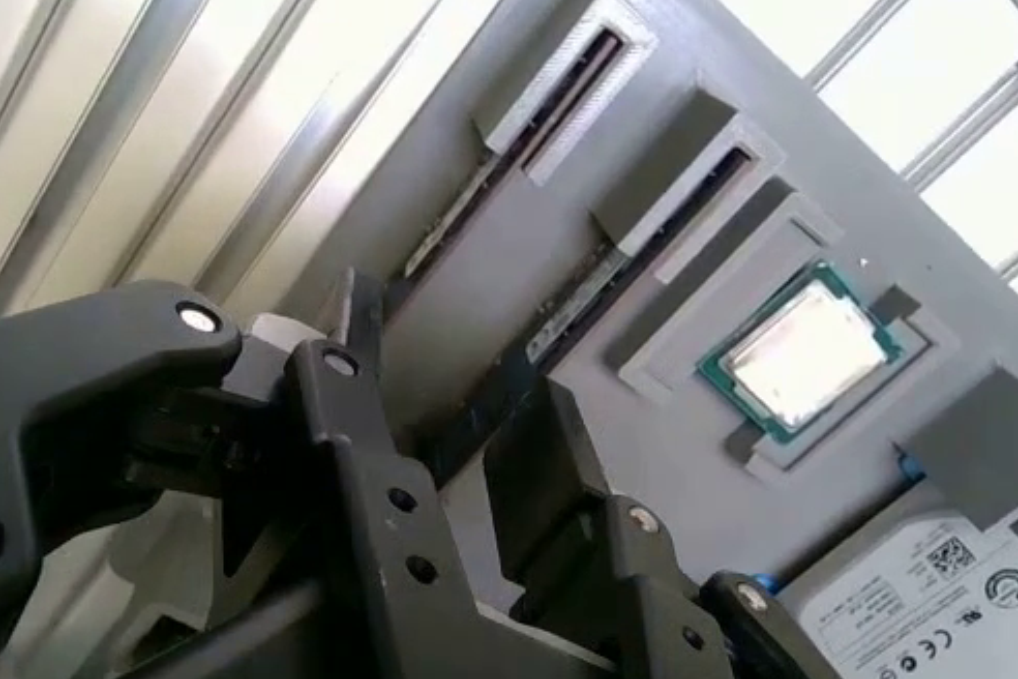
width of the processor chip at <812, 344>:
36 mm
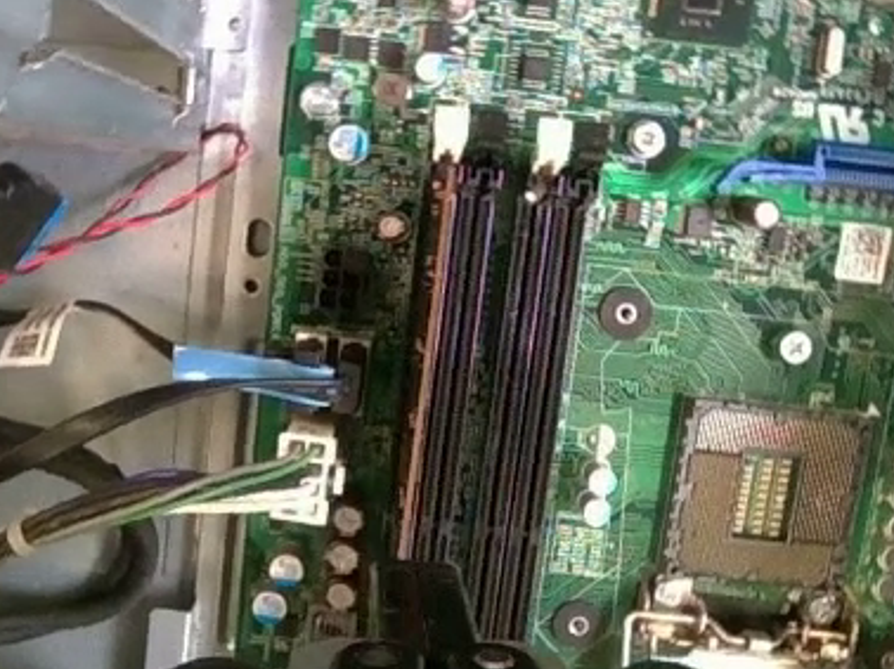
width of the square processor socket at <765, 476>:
42 mm
